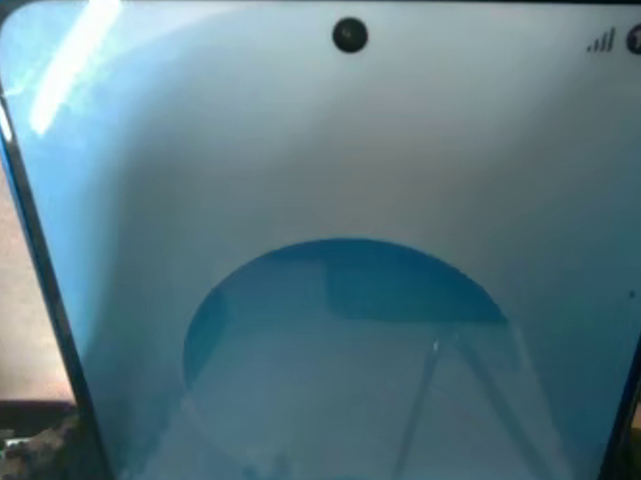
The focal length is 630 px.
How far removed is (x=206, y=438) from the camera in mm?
88

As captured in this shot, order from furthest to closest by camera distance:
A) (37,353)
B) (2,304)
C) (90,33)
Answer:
(37,353)
(2,304)
(90,33)

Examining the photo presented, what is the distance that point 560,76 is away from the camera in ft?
0.203

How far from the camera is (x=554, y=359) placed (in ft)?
0.256

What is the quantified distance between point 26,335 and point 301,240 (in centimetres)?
35.9

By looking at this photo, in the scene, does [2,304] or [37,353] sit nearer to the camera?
[2,304]

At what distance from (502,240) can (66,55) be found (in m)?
0.051

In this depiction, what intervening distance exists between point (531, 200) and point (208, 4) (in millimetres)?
40

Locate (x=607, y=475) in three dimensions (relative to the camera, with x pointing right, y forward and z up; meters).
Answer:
(0.040, 0.085, -0.033)

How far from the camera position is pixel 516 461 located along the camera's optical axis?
8.6 centimetres

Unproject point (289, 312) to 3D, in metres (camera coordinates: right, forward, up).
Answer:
(-0.004, 0.078, -0.009)

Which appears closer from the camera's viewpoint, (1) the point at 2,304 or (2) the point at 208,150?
(2) the point at 208,150

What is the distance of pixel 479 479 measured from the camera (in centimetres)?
8.8

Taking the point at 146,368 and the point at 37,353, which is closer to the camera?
the point at 146,368

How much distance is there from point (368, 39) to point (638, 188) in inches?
1.32

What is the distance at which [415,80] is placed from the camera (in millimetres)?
64

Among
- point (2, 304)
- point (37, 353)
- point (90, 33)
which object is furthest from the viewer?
point (37, 353)

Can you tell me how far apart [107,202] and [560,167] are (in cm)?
5.1

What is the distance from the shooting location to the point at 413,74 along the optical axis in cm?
6.3

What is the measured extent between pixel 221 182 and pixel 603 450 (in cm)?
6.3

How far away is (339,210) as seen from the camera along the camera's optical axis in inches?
2.80

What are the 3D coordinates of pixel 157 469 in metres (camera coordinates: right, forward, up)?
(-0.023, 0.091, -0.033)

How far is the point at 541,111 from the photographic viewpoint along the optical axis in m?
0.064
